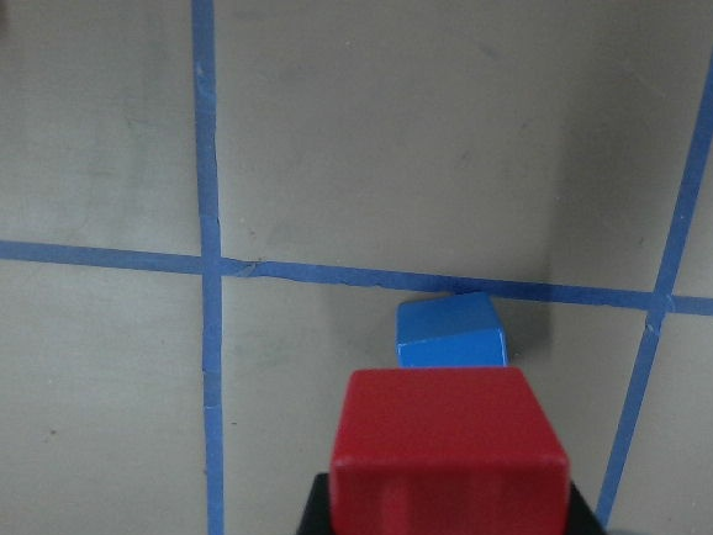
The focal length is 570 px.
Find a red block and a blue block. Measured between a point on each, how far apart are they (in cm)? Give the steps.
Red block: at (450, 480), depth ≈ 12.0 cm
Blue block: at (453, 332), depth ≈ 26.0 cm
Difference across the image ≈ 2.6 cm
Depth difference = 26.0 − 12.0 = 14.0 cm
Distance = √(difference across the image² + depth difference²) = √(2.6² + 14.0²) = 14.2 cm
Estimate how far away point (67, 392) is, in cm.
32.2
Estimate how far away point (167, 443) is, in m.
0.333
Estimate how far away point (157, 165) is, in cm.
27.9
